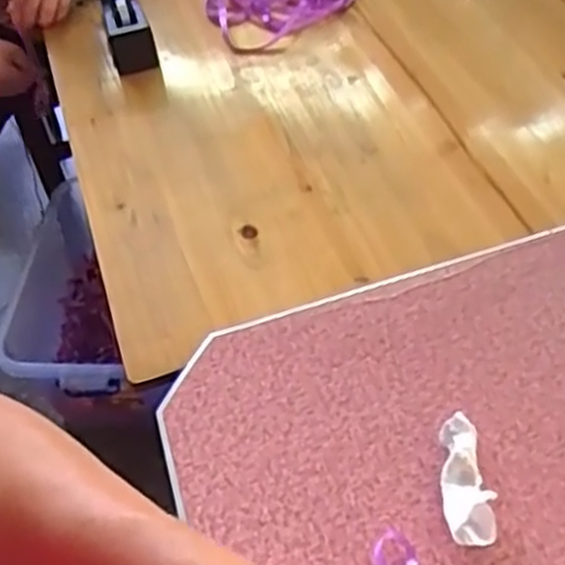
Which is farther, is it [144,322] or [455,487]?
[144,322]

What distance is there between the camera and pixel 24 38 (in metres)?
1.259

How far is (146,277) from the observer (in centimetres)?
87.1

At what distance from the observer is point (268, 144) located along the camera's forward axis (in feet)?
3.247

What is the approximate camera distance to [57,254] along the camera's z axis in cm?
170.3

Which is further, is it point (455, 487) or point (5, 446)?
point (455, 487)

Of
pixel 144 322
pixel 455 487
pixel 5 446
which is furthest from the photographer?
pixel 144 322

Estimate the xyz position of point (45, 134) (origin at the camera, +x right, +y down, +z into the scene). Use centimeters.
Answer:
(-51.4, -32.5, 172.8)

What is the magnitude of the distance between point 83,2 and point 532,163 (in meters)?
0.745

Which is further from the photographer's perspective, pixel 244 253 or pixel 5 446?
pixel 244 253

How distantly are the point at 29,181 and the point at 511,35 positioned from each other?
1197mm

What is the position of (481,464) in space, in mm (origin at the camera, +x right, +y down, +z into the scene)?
(170, 154, 684)

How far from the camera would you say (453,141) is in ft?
3.153

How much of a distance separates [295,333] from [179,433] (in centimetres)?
14.7

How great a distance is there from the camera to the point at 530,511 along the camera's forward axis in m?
0.666

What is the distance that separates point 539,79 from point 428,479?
1.862 feet

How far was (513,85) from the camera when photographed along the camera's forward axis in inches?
39.37

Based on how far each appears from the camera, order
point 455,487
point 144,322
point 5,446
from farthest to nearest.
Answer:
point 144,322 → point 455,487 → point 5,446

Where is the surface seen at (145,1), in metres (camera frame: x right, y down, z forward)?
(-0.209, -0.430, 1.191)

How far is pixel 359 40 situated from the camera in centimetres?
109.0

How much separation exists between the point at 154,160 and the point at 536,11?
1.878ft

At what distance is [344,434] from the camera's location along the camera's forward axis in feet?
2.373

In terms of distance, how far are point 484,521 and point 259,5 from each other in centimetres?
80.8
